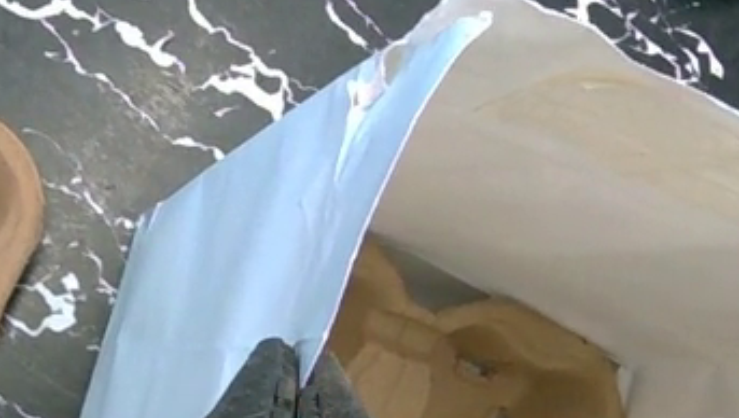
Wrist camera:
Please tell me the depth of point (46, 98) as seen from the camera.
Answer:
about 0.386 m
need distance point (625, 20) to point (287, 406)
Answer:
about 0.424 m
Depth of point (1, 248) from the viewer?
Answer:
about 0.331 m
How far is point (52, 279) from me, looking through this camera?
Answer:
about 0.376 m
Between point (688, 54) and point (52, 279), how far is it?
Answer:
about 0.341 m
the camera and point (625, 20) less than 0.3 m apart?
Answer:
no
